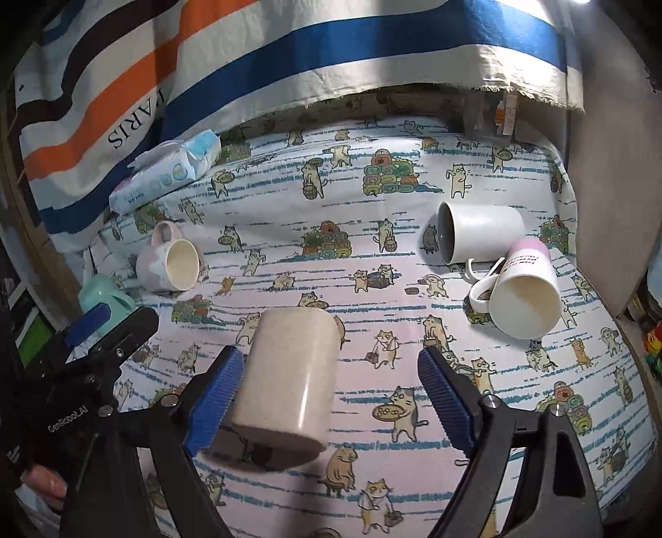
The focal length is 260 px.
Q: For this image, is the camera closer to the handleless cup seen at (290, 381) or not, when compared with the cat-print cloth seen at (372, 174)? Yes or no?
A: Yes
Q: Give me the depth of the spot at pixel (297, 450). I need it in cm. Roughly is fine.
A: 17 centimetres
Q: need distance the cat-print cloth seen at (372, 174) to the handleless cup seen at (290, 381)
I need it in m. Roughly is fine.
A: 0.26 metres
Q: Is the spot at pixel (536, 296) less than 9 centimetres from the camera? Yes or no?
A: No
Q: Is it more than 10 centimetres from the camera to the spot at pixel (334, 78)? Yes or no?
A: Yes
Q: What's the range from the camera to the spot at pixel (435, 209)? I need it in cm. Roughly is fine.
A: 33 centimetres
